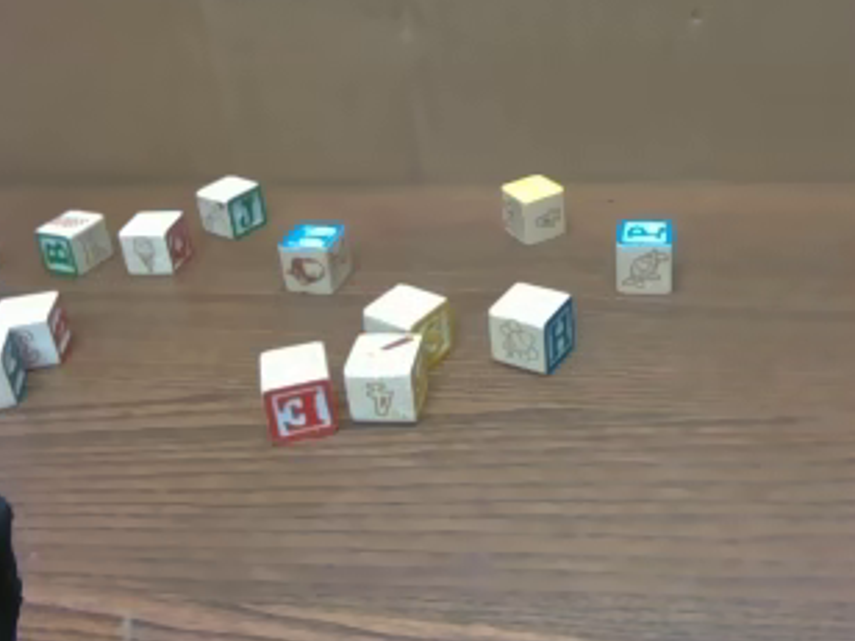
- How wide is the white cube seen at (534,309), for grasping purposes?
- It's about 4.0 cm across.
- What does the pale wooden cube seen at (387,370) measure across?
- 3.6 cm or so.
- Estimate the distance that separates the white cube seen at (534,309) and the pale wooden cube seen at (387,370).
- It comes to 7.9 cm.
